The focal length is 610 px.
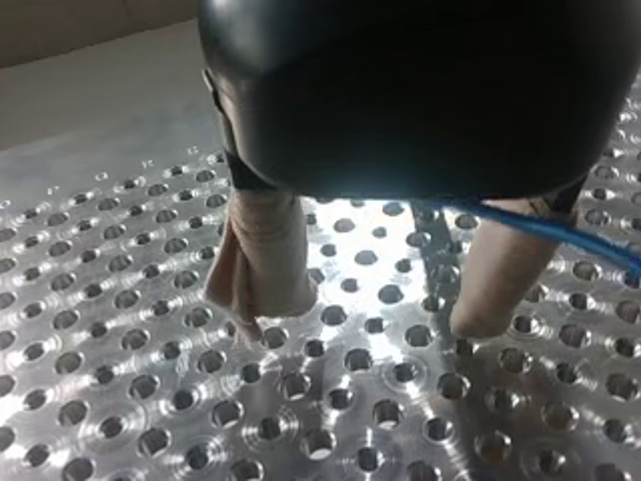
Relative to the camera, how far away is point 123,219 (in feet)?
0.81

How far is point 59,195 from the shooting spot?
26.6 centimetres

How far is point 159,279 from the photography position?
217 mm

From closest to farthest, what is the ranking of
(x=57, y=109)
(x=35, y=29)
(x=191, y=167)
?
(x=191, y=167), (x=57, y=109), (x=35, y=29)

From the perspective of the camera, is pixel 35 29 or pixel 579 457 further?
pixel 35 29

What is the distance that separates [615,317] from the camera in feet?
0.58

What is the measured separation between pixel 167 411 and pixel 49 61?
2.37 meters

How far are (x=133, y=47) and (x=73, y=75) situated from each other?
9.94 inches

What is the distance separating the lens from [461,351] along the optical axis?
0.18 meters

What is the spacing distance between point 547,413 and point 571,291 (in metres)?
0.05

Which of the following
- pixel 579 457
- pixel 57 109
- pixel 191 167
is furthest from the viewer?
pixel 57 109

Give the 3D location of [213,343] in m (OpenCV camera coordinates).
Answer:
(-0.033, 0.032, 0.191)

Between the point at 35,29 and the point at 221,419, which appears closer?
the point at 221,419

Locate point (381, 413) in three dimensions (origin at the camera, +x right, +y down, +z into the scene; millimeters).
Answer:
(17, 47, 163)

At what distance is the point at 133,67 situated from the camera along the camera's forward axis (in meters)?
2.13

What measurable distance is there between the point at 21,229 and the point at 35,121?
1.84 m

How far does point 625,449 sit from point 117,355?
0.482 ft

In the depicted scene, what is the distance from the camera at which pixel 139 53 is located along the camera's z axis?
2224 mm

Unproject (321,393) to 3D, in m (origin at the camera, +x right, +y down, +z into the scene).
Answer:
(0.000, 0.043, 0.170)

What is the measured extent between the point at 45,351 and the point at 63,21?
2291 millimetres

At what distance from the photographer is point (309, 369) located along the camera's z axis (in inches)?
6.99

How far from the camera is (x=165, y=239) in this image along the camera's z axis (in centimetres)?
23.3

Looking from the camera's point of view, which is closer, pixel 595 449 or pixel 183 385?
pixel 595 449
